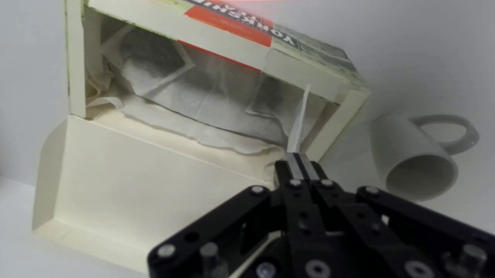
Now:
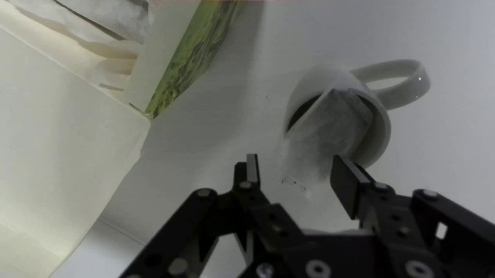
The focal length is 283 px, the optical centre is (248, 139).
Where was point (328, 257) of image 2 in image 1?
on the gripper
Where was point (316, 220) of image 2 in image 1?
hidden
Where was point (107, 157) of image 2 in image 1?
hidden
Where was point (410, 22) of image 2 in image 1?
[451, 78]
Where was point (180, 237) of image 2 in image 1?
on the gripper
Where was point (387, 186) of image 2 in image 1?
on the gripper
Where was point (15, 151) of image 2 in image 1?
hidden
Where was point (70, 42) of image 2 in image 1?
[233, 155]
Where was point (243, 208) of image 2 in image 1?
on the gripper
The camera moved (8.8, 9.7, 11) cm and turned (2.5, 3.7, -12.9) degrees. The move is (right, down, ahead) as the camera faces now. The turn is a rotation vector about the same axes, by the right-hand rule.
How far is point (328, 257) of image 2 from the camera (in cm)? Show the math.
In image 1: it moves with the camera, so can't triangulate
Depth by eye ≈ 8.0 cm
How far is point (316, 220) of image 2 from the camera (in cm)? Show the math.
In image 1: hidden, so can't triangulate
Depth by eye ≈ 39.2 cm
